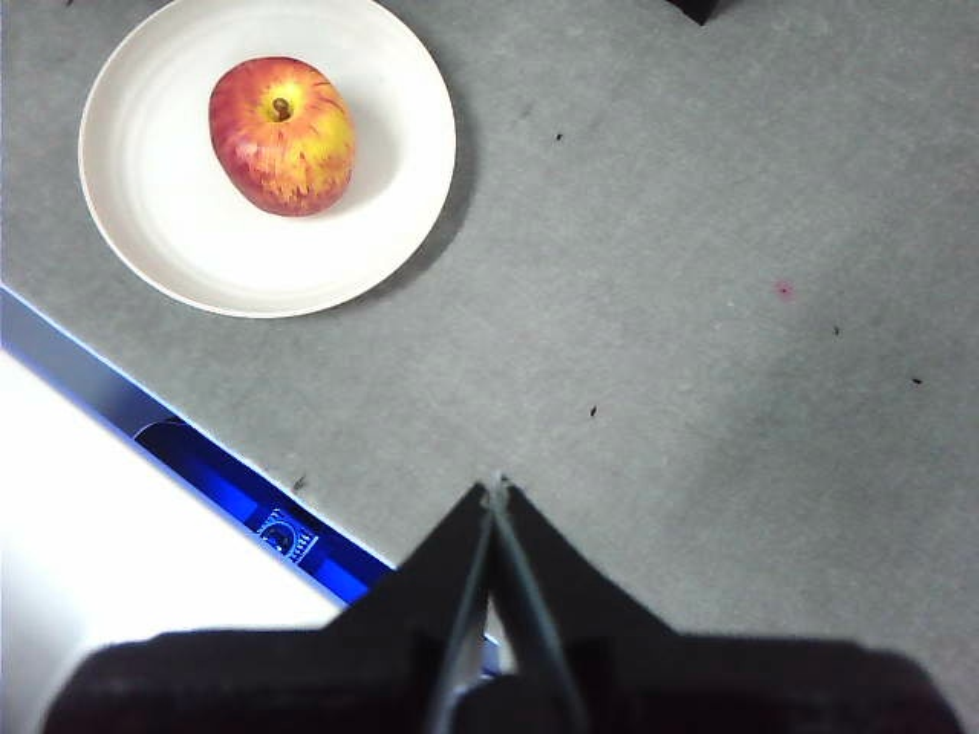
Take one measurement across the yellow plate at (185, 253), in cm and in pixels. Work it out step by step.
Real size ~ 19.8 cm
Edge pixels: (78, 159), (455, 159)
Size in pixels = 455 - 78 = 377 px
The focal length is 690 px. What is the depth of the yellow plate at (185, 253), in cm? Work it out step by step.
Depth = focal length * real size / size in pixels = 690 * 19.8 / 377 = 36.2 cm
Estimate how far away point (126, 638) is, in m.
0.342
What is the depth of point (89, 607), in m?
0.344
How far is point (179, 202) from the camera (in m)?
0.380
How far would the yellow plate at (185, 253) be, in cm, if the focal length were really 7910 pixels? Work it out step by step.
Depth = focal length * real size / size in pixels = 7910 * 19.8 / 377 = 415.4 cm
